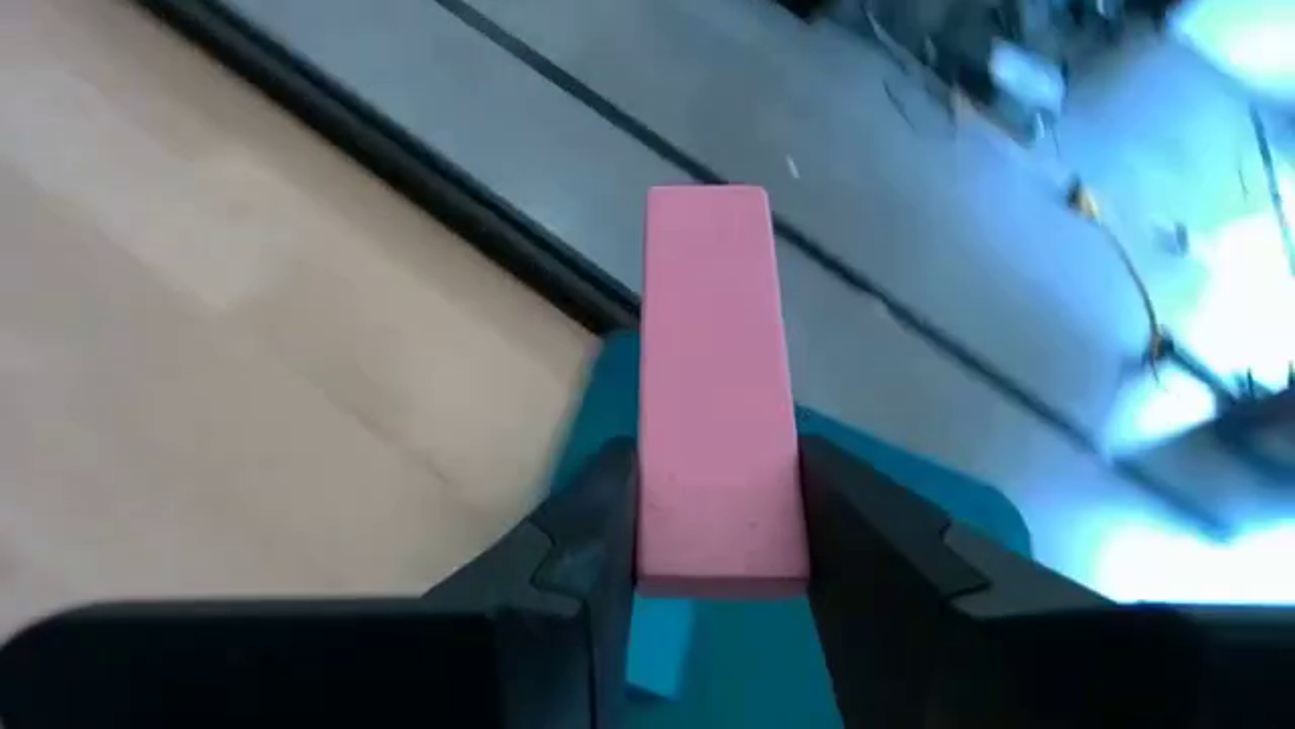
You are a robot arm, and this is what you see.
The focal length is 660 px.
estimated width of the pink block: 2.4 cm.
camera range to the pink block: 9.3 cm.
